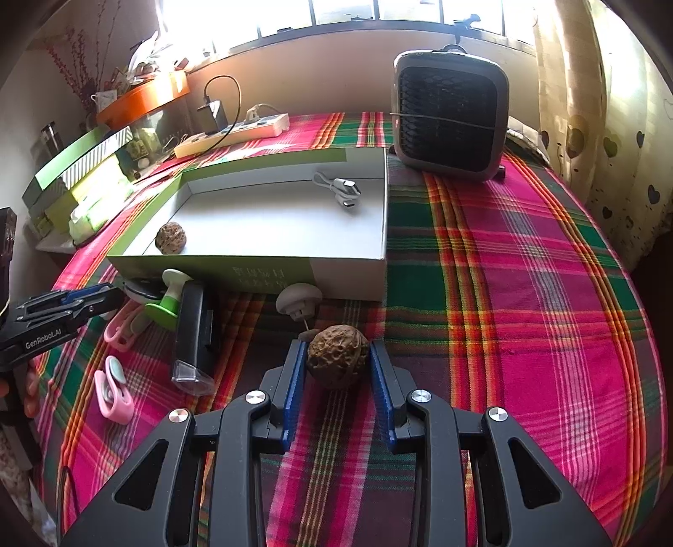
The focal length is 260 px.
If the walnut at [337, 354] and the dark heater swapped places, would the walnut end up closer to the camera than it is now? no
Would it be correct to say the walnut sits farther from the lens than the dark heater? no
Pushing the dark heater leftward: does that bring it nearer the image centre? yes
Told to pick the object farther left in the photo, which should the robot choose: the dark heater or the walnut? the walnut
